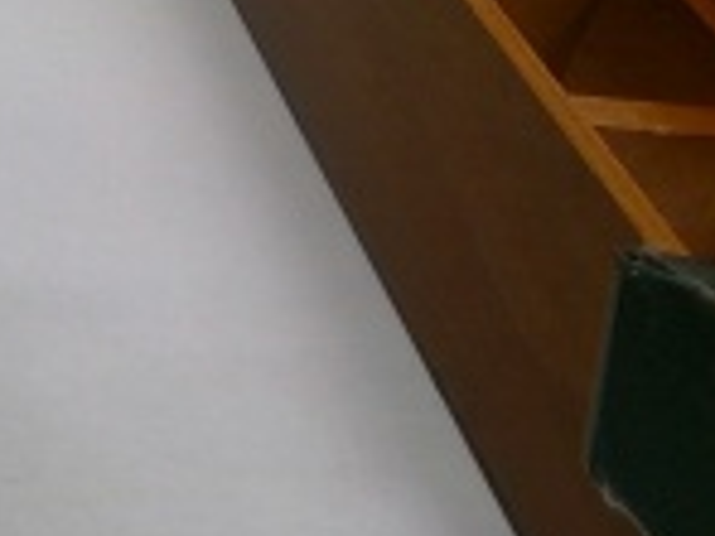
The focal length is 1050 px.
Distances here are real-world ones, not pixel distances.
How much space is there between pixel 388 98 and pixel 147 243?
0.179 feet

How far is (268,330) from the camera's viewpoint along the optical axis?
0.188m

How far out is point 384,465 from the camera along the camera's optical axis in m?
0.178

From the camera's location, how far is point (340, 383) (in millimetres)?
186

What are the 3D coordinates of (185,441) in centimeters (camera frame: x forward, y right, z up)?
(16.2, -2.7, -2.7)

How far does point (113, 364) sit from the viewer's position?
166mm

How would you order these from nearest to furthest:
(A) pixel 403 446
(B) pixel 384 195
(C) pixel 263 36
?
(A) pixel 403 446
(B) pixel 384 195
(C) pixel 263 36

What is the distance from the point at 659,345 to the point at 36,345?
101mm

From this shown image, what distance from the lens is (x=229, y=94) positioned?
235mm

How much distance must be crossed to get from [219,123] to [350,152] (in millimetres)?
29

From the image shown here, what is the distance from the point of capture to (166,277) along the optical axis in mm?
186

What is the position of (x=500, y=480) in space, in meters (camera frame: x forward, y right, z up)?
(0.182, 0.022, -0.035)

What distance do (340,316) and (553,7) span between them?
9.3cm

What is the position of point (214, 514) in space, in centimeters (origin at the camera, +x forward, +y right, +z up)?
(15.5, -2.1, -3.7)

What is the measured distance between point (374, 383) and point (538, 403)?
0.096ft

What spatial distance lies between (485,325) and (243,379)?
42 mm

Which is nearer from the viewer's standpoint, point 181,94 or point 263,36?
point 181,94

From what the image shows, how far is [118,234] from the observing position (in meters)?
0.188

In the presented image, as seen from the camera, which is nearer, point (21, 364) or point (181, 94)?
point (21, 364)

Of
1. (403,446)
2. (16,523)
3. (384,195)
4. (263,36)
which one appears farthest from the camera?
(263,36)

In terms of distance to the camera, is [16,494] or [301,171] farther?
[301,171]

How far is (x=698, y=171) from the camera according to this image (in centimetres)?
20.2

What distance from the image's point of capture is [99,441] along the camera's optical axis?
15.5 centimetres
